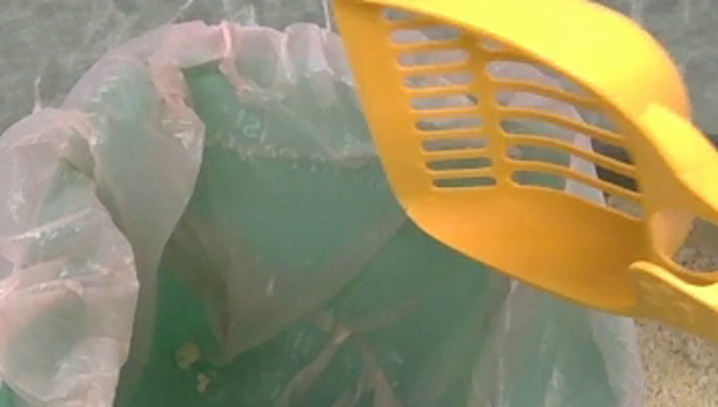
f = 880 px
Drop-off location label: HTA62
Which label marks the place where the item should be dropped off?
HTA62
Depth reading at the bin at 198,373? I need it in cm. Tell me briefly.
49.8 cm, roughly.
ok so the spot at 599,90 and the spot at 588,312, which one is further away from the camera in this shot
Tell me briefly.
The spot at 588,312, I'd say.
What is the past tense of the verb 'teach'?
Taught
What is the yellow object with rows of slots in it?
A litter scoop
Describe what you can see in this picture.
A yellow slotted scoop is held over a green bin lined with a thin, pinkish translucent plastic bag, with a sandy, grainy material at the lower right.
